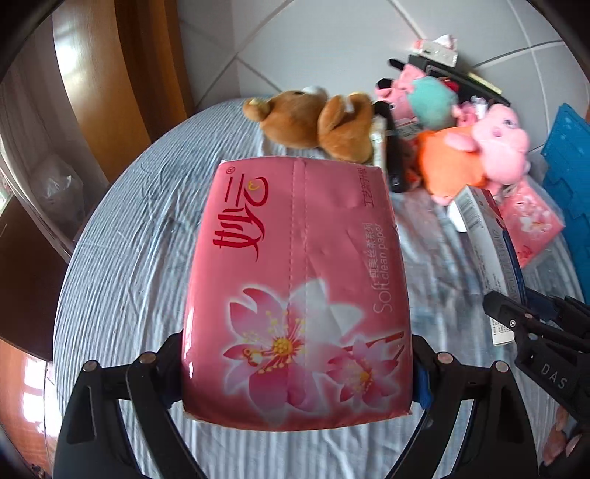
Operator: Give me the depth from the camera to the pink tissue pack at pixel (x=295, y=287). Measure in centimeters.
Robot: 9
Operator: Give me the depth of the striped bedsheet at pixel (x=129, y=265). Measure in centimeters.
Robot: 22
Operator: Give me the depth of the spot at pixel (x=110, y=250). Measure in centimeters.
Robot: 24
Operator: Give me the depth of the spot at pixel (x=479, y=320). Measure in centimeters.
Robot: 18
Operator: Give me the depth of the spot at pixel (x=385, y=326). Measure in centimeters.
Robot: 8
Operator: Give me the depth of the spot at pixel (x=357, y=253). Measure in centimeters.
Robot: 9
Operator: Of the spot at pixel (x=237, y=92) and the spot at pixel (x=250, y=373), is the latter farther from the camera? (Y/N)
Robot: N
